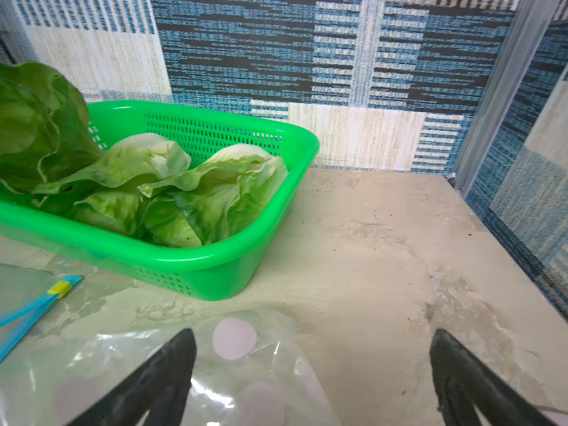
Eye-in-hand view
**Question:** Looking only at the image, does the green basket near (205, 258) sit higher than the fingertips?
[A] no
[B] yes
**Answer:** [B]

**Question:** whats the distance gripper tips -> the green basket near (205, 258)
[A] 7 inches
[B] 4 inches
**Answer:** [B]

